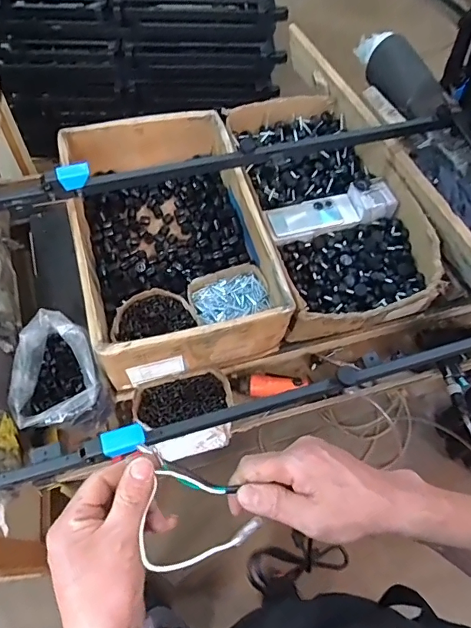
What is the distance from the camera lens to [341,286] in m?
0.951

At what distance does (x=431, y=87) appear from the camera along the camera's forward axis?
110.7cm

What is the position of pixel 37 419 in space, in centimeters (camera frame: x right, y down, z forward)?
(-31.3, 16.6, 72.0)

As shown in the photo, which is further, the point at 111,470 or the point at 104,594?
the point at 111,470

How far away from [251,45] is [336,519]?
1.609 m

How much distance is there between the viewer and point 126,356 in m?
0.734

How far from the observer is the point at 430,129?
1034 millimetres

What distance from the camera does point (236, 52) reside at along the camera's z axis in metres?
1.585

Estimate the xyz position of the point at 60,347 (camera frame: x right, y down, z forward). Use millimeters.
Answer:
(-312, 61, 813)

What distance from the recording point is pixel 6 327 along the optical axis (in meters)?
0.755

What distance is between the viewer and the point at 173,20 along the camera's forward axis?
1.493 m

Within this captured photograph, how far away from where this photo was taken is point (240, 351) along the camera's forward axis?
2.848ft

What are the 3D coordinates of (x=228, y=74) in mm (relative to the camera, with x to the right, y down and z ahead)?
(-25, -870, 1652)

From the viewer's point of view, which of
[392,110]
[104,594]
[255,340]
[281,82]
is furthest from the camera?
[281,82]

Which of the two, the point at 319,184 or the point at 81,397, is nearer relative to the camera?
the point at 81,397

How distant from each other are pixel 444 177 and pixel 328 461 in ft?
2.653

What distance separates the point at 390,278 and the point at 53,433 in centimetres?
73.3

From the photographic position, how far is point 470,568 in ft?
1.323

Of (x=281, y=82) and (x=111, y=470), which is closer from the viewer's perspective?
(x=111, y=470)

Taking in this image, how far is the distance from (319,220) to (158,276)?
15.44 inches

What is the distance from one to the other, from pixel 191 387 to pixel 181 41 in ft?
4.163

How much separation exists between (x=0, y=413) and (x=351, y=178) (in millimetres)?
870

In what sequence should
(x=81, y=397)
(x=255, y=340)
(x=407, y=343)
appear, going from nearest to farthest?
(x=81, y=397), (x=255, y=340), (x=407, y=343)
